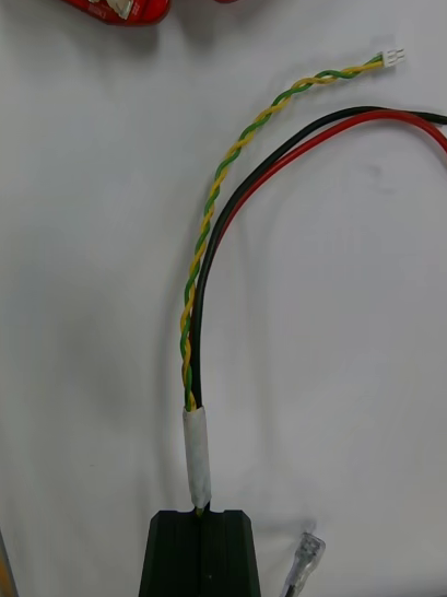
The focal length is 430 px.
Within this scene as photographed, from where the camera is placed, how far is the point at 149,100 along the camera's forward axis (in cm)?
9.8

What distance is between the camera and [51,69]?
93 mm

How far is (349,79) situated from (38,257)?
86 millimetres

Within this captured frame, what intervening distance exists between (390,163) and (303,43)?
0.036 m

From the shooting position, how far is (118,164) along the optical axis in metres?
0.101

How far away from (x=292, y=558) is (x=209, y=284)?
102 mm

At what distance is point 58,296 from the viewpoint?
10.7 cm

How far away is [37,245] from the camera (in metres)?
0.103

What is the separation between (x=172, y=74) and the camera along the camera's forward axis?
9.8 centimetres

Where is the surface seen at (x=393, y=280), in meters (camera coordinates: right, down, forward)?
(0.047, -0.005, 0.122)

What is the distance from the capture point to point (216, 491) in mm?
132

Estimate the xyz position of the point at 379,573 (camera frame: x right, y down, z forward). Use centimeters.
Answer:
(5.7, 10.0, 15.5)

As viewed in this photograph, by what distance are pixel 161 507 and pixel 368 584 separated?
3.39 inches

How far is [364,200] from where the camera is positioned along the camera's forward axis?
11.4 centimetres

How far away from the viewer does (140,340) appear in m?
0.114

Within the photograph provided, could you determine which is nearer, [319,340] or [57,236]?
[57,236]

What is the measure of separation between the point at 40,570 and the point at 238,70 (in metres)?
0.154

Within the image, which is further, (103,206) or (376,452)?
(376,452)

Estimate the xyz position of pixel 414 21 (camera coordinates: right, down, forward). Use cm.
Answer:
(4.4, -6.4, 10.4)

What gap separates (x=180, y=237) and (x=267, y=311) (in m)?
0.031

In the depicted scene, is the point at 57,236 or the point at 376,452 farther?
the point at 376,452
